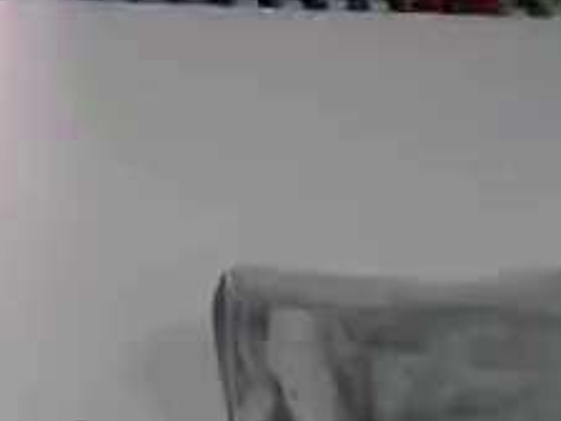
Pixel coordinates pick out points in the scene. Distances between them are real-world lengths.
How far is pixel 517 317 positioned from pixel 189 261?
11.7 centimetres

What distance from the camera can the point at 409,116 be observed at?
1.465 feet

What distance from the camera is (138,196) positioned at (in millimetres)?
352

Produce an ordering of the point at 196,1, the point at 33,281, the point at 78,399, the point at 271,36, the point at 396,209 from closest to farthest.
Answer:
the point at 78,399, the point at 33,281, the point at 396,209, the point at 271,36, the point at 196,1

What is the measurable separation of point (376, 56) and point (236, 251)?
24.3 cm

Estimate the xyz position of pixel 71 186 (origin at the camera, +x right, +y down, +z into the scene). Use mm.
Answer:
(-92, -10, 356)

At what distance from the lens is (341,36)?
1.812ft

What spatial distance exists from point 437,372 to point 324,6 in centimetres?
115.3

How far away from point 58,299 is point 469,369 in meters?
0.139

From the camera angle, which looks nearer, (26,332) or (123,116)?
(26,332)

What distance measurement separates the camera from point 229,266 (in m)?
0.311

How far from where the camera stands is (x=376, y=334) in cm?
27.2

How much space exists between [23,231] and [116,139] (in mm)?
92

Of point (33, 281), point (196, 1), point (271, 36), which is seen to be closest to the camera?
point (33, 281)

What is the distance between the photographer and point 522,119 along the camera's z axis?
17.82 inches

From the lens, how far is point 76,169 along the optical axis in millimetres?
371

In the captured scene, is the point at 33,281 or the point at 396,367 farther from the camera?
the point at 33,281

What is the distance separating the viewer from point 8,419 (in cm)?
23.2

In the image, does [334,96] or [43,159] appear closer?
[43,159]

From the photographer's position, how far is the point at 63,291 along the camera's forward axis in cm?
28.8

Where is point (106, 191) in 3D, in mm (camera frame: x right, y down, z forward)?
(-76, -8, 354)

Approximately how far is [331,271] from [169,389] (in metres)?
0.088

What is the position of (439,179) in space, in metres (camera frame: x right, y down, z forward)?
(0.070, -0.014, 0.387)
